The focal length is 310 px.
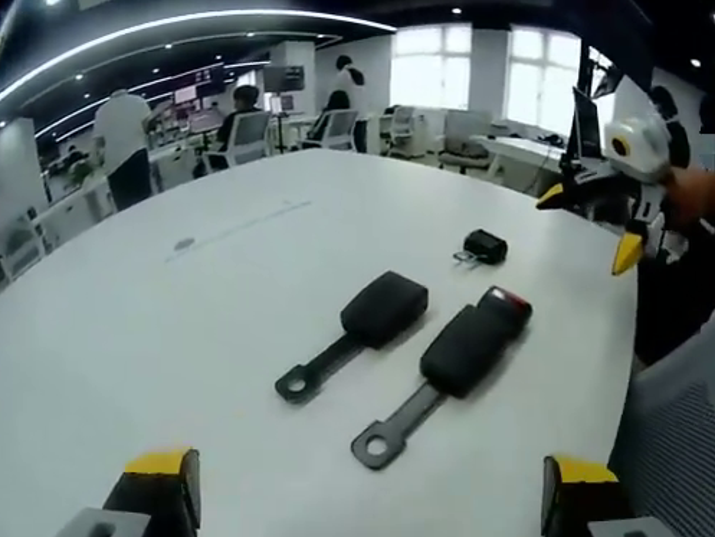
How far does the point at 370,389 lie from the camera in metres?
0.211

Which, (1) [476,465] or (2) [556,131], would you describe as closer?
(1) [476,465]

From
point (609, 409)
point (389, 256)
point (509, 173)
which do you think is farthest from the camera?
point (509, 173)

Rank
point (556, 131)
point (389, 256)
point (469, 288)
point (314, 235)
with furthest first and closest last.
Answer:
point (556, 131) > point (314, 235) > point (389, 256) > point (469, 288)

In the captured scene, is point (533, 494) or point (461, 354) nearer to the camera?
point (533, 494)

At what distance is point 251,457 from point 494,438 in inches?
6.49

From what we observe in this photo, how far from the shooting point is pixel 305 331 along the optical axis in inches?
10.46

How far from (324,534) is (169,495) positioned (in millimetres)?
107

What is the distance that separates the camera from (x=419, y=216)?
49.2cm

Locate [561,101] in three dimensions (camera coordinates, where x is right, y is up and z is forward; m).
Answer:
(2.692, 2.400, 2.991)

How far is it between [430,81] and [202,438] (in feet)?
17.293

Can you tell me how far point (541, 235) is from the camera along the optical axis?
0.455 metres

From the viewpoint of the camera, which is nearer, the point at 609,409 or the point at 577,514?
the point at 577,514

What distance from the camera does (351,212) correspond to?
0.508 meters

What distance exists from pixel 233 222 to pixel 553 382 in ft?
1.684

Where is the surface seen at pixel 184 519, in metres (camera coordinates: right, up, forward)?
(-0.050, -0.066, 0.052)

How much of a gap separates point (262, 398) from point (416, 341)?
135 millimetres

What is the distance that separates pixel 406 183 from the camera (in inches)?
26.17

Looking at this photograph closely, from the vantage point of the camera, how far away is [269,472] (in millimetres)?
151

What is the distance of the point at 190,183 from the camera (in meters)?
0.823

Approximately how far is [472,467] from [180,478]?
16.7cm

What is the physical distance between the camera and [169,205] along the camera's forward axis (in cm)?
65.2

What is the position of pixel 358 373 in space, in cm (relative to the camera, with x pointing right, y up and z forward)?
(0.1, -8.0, 22.4)
